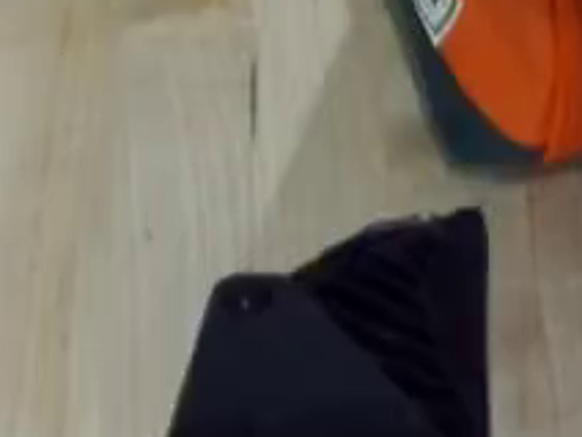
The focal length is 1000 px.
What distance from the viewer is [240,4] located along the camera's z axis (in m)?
0.37

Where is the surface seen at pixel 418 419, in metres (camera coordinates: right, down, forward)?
(0.020, 0.031, 0.156)

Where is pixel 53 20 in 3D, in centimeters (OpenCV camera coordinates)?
(-8.2, -7.0, 37.3)

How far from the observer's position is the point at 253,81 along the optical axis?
1.169 feet

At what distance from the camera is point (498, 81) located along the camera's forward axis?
0.957 ft

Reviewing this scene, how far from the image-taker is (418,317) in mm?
176

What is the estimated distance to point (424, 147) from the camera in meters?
0.34

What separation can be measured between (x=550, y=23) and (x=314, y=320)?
0.429ft

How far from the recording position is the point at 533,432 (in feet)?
1.00

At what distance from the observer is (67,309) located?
13.28 inches

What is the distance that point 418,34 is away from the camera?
1.149 ft

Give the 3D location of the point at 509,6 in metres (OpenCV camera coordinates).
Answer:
(0.061, -0.059, 0.273)

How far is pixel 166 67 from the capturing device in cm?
36.2
